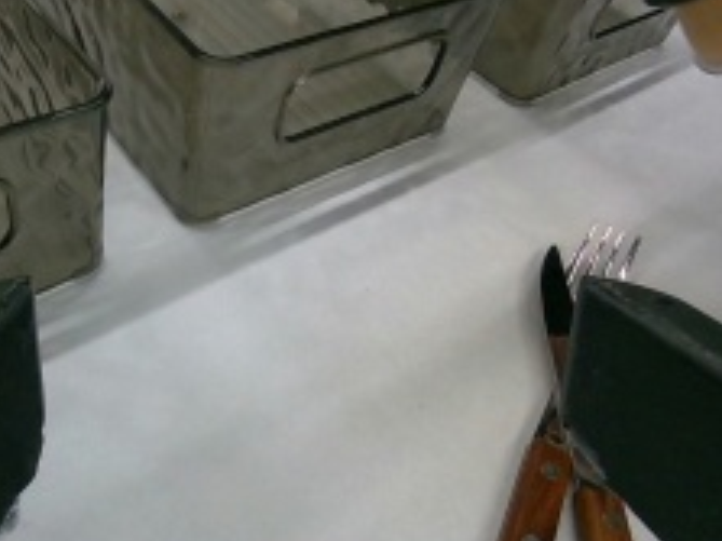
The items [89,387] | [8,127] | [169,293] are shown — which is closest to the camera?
[8,127]

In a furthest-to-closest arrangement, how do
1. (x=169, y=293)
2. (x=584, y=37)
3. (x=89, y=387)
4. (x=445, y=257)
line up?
1. (x=584, y=37)
2. (x=445, y=257)
3. (x=169, y=293)
4. (x=89, y=387)

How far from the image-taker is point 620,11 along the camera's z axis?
0.39 m

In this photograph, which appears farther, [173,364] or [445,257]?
[445,257]

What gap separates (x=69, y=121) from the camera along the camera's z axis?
0.18 metres

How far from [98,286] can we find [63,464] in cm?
6.7

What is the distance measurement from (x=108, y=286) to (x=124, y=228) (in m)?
0.03

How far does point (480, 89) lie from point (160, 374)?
0.24 metres

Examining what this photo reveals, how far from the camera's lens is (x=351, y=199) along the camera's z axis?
0.30 m

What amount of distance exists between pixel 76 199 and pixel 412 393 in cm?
12.8

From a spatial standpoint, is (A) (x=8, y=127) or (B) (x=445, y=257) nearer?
(A) (x=8, y=127)

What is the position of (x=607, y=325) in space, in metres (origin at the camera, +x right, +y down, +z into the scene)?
(0.031, 0.007, 0.095)

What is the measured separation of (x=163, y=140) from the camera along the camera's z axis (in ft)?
0.82

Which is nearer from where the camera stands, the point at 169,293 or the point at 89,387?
the point at 89,387

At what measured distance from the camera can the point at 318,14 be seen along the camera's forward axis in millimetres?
383

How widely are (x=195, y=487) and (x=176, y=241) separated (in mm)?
97

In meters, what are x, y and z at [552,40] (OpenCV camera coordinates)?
(0.089, -0.110, 0.352)

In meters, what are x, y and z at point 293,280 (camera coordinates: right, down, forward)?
(-0.026, 0.004, 0.262)

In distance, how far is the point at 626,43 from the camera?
0.42 meters

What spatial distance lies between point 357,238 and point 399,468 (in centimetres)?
9.7

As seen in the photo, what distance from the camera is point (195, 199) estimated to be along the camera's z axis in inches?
10.02

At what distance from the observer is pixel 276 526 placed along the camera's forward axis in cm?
20.1

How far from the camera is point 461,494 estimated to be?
22.5 centimetres
